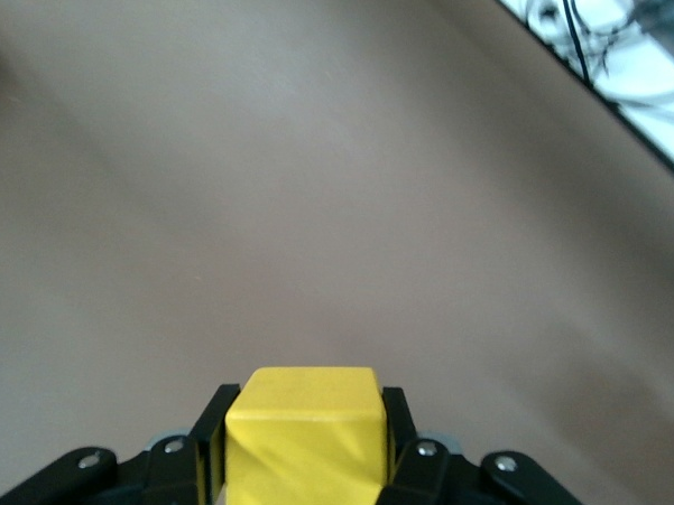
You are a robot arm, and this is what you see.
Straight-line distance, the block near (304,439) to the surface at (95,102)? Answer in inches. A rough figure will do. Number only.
18

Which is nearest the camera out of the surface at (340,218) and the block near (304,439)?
block near (304,439)

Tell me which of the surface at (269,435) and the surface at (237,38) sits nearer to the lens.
surface at (269,435)

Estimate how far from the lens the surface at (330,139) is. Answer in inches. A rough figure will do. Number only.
17

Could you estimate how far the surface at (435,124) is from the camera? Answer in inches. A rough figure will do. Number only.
17

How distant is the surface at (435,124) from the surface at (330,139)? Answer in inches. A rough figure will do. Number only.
4

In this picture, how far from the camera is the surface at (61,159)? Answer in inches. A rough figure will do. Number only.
18

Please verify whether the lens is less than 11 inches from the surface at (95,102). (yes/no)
no

